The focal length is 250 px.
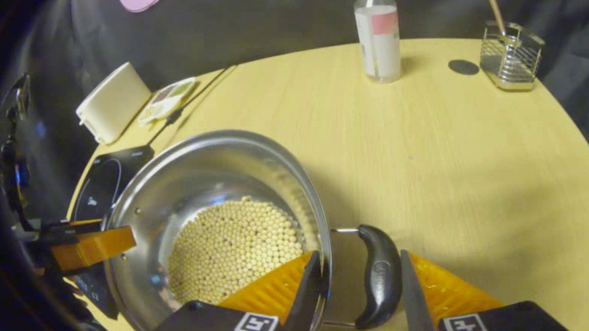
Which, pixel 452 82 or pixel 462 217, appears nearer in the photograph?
pixel 462 217

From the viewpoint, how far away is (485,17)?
296 mm

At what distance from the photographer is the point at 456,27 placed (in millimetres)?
349

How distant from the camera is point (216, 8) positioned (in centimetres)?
42.5

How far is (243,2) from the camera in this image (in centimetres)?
40.8

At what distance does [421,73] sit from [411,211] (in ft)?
0.88

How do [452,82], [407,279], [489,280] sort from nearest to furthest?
[407,279] < [489,280] < [452,82]

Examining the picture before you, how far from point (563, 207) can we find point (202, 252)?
40.7cm

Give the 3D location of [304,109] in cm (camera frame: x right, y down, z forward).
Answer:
(1.2, -9.5, 35.6)

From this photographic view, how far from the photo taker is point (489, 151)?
206mm

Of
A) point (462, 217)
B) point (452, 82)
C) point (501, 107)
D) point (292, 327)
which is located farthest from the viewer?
point (452, 82)

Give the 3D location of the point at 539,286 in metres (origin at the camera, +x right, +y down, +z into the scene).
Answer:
(0.198, 0.131, 0.103)

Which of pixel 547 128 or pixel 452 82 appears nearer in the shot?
pixel 547 128

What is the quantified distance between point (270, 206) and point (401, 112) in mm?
210

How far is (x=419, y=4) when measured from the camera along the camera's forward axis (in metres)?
0.33

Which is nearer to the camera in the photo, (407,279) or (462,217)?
(407,279)

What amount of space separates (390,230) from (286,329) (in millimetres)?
158

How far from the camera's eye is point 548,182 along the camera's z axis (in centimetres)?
15.1

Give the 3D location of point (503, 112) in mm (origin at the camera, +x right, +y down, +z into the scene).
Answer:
(271, -80, 226)

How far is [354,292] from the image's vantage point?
178mm

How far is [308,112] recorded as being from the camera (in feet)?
1.14

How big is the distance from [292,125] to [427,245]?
0.810 ft

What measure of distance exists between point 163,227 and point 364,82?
1.264 feet
